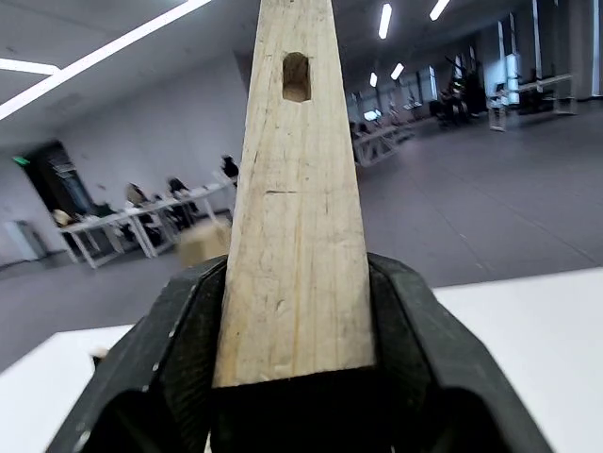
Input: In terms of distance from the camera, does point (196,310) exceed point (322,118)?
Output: Nope.
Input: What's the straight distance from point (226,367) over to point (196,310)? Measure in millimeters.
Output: About 15 mm, straight-line.
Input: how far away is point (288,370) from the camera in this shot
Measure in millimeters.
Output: Point (288,370) sits about 65 mm away.
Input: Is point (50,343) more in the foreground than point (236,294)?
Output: Nope.
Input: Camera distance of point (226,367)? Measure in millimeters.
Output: Looks like 66 mm.
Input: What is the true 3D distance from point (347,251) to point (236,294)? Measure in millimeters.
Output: The distance is about 32 mm.
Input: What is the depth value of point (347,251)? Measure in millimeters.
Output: Point (347,251) sits about 79 mm away.
